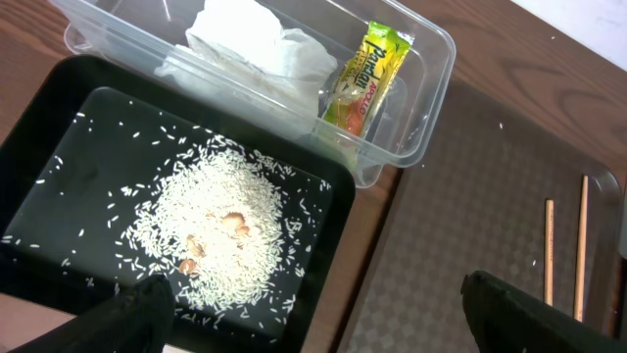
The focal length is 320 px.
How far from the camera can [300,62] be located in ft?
1.080

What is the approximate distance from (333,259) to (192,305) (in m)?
0.132

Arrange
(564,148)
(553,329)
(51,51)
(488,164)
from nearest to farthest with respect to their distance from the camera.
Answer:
(553,329)
(51,51)
(488,164)
(564,148)

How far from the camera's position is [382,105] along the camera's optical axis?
33.1cm

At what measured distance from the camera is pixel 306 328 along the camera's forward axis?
0.281 m

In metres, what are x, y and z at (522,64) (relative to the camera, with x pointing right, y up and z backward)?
(0.280, 0.153, -0.426)

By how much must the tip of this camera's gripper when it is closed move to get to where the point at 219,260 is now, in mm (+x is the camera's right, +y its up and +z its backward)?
(-87, -42, -196)

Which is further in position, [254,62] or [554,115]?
[554,115]

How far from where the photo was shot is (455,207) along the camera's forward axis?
0.362 metres

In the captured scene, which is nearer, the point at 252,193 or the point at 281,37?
the point at 252,193

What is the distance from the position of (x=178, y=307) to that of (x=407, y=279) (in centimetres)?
22.3

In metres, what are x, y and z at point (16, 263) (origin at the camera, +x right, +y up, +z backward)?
(-0.240, -0.069, -0.253)

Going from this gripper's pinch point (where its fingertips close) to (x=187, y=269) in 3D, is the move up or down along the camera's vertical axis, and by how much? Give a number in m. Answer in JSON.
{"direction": "down", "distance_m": 0.049}

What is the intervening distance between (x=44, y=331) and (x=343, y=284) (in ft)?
0.835

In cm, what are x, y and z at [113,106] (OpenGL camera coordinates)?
(-18.8, 6.6, -29.3)

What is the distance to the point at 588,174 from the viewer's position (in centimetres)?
41.5

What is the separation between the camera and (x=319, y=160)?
0.312 meters

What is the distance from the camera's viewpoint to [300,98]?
0.302 meters

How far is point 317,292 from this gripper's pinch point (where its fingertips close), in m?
0.210

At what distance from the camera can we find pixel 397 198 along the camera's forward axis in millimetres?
346

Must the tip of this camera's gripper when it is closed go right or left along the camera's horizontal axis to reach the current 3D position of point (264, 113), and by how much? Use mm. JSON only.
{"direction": "left", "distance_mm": 43}

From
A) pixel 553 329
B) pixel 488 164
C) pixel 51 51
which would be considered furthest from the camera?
pixel 488 164

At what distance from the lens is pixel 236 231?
0.299 metres

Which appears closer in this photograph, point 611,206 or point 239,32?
point 239,32

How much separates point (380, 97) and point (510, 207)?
0.219 metres

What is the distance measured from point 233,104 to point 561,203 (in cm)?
41.4

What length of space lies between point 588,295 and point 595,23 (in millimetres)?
359
